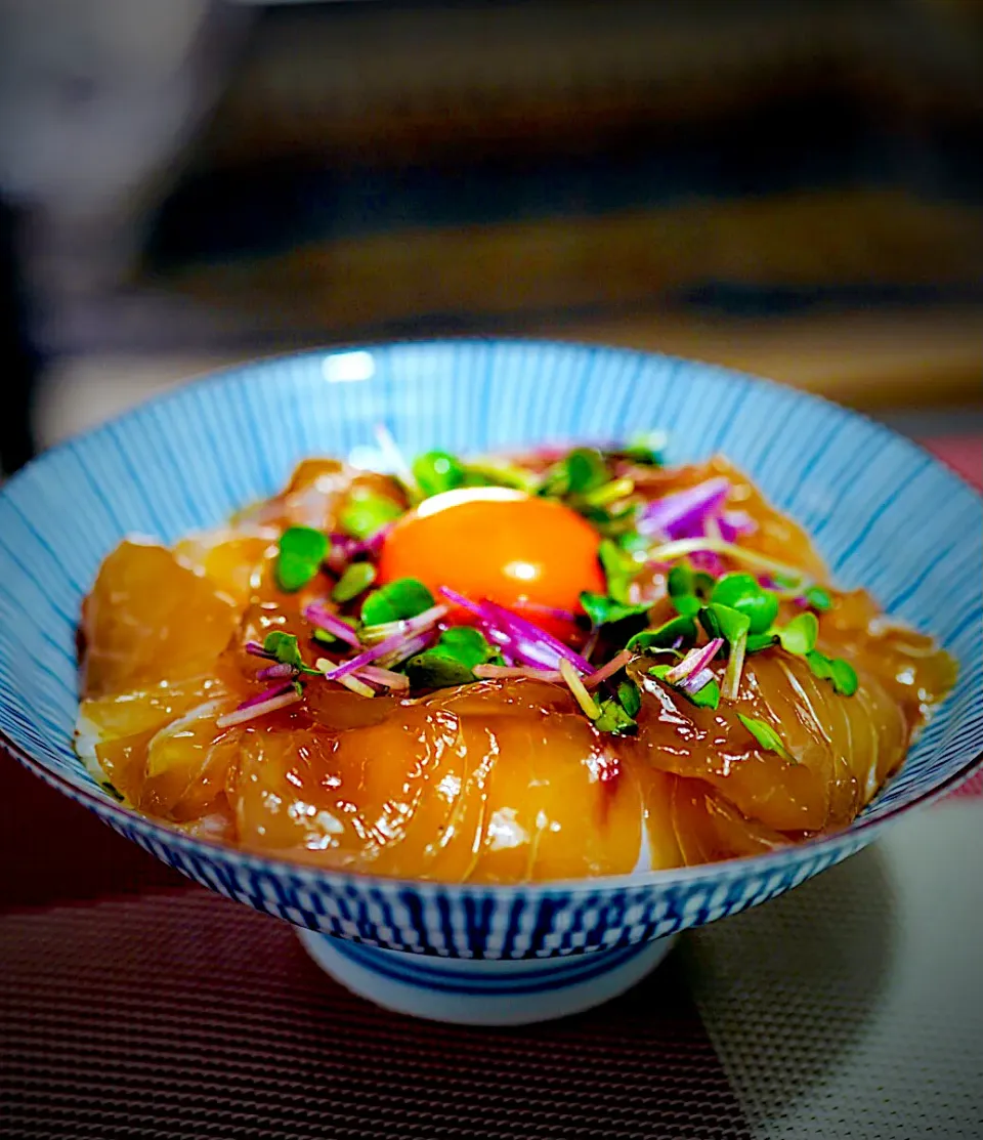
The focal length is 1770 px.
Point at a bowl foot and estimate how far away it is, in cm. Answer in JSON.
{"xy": [482, 981], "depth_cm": 27.6}
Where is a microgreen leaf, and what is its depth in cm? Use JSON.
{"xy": [452, 659], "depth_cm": 29.1}
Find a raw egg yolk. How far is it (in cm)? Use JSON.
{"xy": [496, 548], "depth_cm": 32.0}
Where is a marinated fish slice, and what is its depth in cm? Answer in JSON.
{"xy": [150, 622], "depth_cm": 31.7}
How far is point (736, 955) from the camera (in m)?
0.289
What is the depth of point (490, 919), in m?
0.237
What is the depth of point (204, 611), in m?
0.323
